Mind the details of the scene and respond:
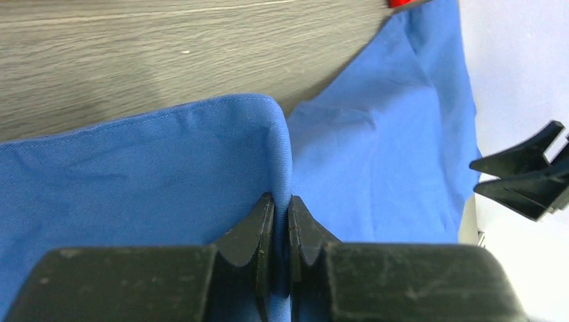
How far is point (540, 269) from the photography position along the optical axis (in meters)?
0.785

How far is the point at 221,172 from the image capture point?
159 millimetres

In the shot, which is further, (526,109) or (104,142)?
(526,109)

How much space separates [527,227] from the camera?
2.508ft

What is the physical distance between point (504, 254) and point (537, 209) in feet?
1.938

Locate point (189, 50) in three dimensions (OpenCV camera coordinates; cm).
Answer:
(-7.2, -8.5, 22.2)

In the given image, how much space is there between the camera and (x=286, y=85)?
0.959 feet

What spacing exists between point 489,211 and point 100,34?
96.5 centimetres

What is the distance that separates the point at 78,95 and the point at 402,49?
0.366m

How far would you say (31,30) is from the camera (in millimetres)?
160

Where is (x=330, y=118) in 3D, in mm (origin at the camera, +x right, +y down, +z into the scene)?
(45, -41, 286)

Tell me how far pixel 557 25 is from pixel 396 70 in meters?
0.475

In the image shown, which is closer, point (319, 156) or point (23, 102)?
point (23, 102)

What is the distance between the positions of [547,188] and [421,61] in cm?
22.9

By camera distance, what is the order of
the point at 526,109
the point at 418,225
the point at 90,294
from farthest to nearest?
the point at 526,109
the point at 418,225
the point at 90,294

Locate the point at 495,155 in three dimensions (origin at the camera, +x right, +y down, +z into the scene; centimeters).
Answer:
(31.7, -0.8, 43.4)

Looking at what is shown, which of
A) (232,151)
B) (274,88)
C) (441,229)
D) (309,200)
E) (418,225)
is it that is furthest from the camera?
(441,229)

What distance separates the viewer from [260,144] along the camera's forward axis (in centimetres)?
15.0

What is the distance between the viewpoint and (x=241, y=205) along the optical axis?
0.509 feet

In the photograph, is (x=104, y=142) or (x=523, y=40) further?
(x=523, y=40)

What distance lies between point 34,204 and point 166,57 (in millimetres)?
123

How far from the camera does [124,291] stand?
3.1 cm

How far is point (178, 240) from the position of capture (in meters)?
0.157
